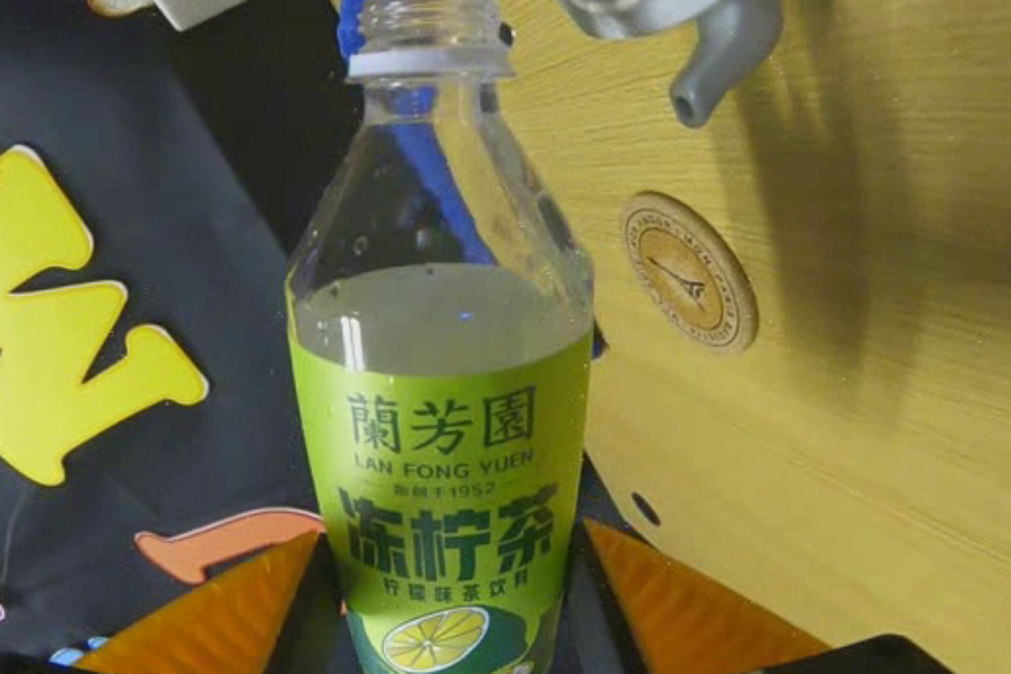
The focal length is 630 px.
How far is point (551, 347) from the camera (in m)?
0.095
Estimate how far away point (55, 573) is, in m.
0.609
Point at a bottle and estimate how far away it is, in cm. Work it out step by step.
Location: (437, 277)
Opposite edges: (292, 356), (588, 356)
Size in the image = 588 − 292 = 296 px
Physical size ≈ 4.8 cm
Distance = focal length × physical size ÷ size in the image = 630 × 4.8 ÷ 296 = 10.2 cm
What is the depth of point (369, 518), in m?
0.102
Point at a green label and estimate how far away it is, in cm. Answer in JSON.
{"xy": [447, 453], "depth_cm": 9.4}
